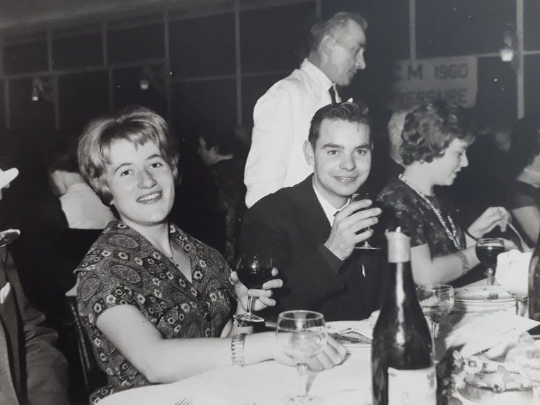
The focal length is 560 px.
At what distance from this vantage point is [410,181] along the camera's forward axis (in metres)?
1.96

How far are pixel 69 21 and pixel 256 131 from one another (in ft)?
2.32

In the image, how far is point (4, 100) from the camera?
174 centimetres

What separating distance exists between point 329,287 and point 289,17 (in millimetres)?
888

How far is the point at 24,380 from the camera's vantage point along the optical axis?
1434 mm

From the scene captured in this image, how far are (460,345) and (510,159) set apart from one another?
0.83 meters

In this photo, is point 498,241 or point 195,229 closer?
point 498,241

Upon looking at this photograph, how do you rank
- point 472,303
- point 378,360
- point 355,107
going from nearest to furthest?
point 378,360 < point 472,303 < point 355,107

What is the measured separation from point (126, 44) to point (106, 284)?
921 millimetres

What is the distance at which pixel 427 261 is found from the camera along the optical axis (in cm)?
187

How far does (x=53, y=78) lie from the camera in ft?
6.02

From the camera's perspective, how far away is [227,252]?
1.98m

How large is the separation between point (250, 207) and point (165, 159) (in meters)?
0.43

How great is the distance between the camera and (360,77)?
1.86 metres

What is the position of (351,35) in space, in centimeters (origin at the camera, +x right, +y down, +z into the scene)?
(26, -54, 184)

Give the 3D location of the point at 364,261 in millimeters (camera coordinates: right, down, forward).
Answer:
(300, 188, 1781)

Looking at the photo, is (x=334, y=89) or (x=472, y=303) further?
(x=334, y=89)

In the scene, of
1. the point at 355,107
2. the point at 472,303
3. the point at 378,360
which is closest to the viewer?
the point at 378,360

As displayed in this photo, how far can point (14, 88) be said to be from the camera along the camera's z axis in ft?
5.86

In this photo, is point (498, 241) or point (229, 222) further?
point (229, 222)

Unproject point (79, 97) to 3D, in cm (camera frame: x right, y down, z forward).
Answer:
(-62, -34, 183)

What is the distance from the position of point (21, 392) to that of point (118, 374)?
28cm

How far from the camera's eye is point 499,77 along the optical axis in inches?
67.2
